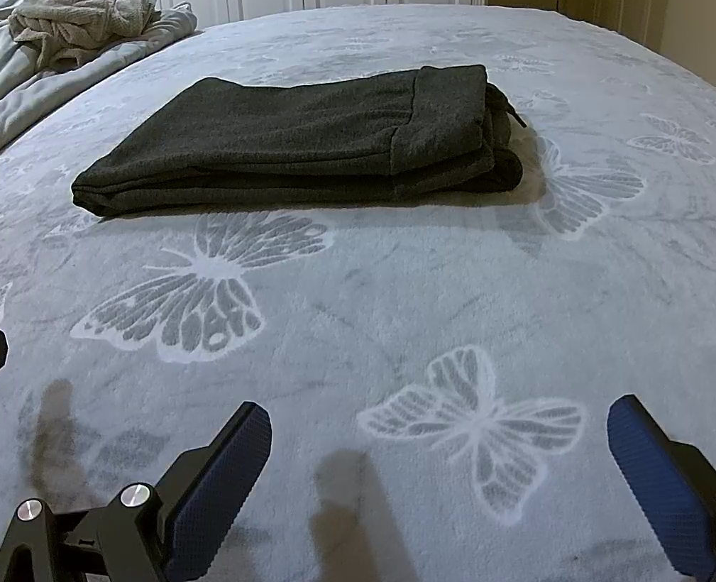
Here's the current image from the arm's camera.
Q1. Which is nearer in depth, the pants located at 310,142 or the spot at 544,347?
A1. I'd say the spot at 544,347.

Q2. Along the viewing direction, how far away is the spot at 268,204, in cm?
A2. Depth: 26.0 cm.

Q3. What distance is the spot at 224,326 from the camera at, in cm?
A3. 18.5 cm or so.

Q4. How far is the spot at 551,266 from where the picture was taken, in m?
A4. That's 0.189 m.

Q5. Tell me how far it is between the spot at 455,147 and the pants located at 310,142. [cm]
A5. Around 8.6 cm, point to point.

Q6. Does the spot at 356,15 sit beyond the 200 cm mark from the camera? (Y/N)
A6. N

